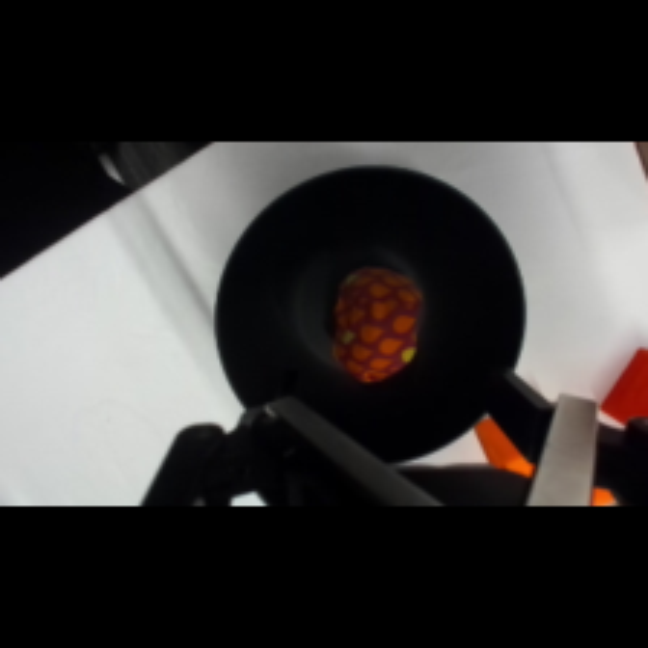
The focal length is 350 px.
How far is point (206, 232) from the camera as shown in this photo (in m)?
0.25

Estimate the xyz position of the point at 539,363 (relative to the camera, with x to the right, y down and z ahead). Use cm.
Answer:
(15.9, 2.6, 26.0)

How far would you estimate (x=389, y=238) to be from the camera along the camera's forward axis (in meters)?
0.24

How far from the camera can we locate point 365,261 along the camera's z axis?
24.9 centimetres

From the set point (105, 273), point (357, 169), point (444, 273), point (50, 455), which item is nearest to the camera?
point (357, 169)

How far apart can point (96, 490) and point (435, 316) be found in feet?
1.03

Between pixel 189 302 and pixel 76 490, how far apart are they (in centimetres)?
19.7

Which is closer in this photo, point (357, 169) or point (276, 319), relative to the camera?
point (357, 169)

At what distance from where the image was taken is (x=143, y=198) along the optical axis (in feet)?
0.81

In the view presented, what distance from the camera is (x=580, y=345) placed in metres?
0.26

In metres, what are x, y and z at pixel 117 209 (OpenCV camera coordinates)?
(-0.149, -0.085, 0.251)

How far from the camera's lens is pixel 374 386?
0.26 meters

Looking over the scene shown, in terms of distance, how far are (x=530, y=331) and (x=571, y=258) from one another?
0.184ft

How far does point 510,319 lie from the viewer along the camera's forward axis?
199 mm

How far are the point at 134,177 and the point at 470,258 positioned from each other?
4.153ft

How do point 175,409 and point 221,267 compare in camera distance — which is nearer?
point 221,267

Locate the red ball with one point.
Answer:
[380,325]

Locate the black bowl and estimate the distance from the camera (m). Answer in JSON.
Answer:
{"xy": [261, 276], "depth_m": 0.227}

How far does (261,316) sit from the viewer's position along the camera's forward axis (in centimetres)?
23.8
